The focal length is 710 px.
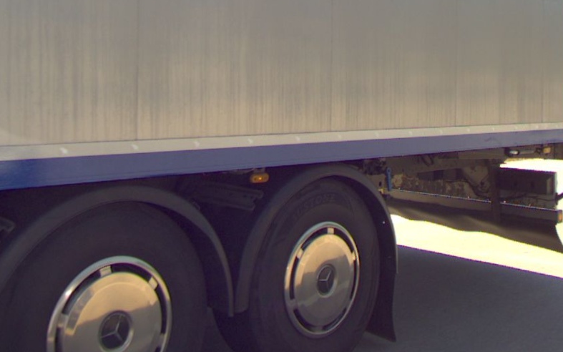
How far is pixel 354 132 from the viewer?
12.8 feet

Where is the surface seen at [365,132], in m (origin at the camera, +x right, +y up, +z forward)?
(0.45, 0.23, 3.82)

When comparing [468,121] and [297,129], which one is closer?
[297,129]

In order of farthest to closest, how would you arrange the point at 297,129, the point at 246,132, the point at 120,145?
1. the point at 297,129
2. the point at 246,132
3. the point at 120,145

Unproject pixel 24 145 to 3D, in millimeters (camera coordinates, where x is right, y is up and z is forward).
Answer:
(-902, 102, 2444)

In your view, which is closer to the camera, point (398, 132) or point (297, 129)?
point (297, 129)

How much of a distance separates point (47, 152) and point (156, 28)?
0.86 metres

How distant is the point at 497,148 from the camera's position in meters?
5.69

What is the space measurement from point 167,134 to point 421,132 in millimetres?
1930

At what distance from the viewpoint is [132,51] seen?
119 inches

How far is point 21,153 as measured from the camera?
8.04ft

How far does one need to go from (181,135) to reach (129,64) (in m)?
0.38

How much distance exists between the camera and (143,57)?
3099 mm

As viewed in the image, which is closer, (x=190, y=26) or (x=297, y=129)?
(x=190, y=26)

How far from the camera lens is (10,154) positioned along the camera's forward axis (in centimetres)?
242

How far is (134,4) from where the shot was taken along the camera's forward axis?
9.83ft

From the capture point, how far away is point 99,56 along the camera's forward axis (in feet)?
9.78

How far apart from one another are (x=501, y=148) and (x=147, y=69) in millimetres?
3459

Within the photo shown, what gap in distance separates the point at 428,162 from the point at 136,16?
2561mm

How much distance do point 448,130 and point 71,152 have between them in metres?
2.62

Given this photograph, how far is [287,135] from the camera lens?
3.37m

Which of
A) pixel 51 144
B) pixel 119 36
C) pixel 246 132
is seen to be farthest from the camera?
pixel 246 132

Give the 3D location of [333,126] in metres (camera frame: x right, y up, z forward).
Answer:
(0.26, 0.24, 3.60)
